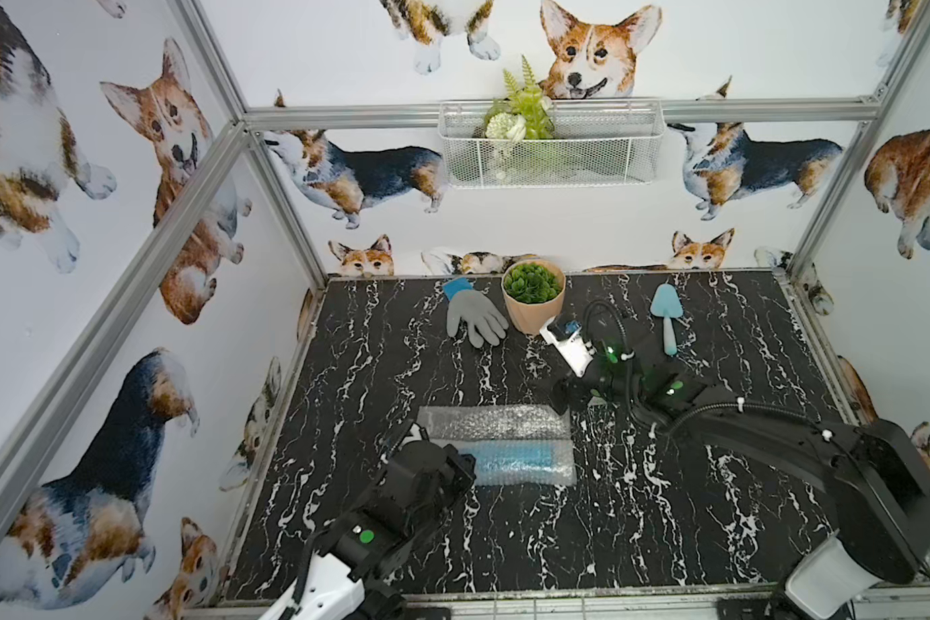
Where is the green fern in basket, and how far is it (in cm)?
(523, 112), 83.7 cm
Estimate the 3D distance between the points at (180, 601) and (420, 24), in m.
0.998
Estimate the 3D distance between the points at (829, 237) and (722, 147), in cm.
35.8
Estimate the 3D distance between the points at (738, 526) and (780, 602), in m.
0.189
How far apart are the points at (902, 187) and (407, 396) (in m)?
1.029
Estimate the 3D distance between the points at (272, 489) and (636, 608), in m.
0.658
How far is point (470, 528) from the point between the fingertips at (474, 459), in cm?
13.5
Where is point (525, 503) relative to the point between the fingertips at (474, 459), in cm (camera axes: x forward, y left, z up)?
6.6, -8.2, -9.7
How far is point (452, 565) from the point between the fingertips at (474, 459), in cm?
17.5
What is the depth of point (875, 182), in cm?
100.1
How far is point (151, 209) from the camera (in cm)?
73.1
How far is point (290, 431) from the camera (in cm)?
97.2
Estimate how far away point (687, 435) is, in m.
0.613
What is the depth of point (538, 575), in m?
0.809
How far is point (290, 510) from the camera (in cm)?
87.7
